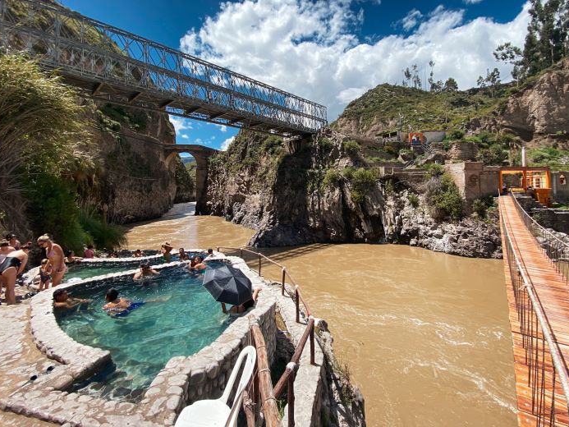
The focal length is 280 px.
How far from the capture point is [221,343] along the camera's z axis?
4385 millimetres

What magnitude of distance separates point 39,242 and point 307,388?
763 centimetres

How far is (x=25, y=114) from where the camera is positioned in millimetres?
9584

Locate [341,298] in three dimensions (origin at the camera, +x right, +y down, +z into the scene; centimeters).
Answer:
(246, 360, 1165)

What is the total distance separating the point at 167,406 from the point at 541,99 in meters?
52.7

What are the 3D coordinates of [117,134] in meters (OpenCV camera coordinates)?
(-18.50, -8.79, 31.61)

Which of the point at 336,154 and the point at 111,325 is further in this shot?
the point at 336,154

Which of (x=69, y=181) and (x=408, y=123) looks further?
(x=408, y=123)

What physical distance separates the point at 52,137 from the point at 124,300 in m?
7.75

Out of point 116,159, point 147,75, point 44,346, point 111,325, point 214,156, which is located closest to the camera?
point 44,346

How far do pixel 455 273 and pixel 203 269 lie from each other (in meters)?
12.2

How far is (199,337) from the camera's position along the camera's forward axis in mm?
5516

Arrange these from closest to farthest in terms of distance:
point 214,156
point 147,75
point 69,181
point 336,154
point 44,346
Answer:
1. point 44,346
2. point 69,181
3. point 147,75
4. point 336,154
5. point 214,156

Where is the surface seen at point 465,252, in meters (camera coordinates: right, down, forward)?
(10.94, 2.34, 16.22)

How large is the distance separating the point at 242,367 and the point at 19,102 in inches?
441

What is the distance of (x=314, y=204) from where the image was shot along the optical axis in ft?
75.9

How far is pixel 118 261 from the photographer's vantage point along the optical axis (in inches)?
440

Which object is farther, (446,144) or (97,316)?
(446,144)

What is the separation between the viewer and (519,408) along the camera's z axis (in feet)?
9.15

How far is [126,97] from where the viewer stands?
734 inches

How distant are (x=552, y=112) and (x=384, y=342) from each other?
46.6 m

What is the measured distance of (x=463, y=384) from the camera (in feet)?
21.5

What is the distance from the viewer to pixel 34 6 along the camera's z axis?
51.1 ft
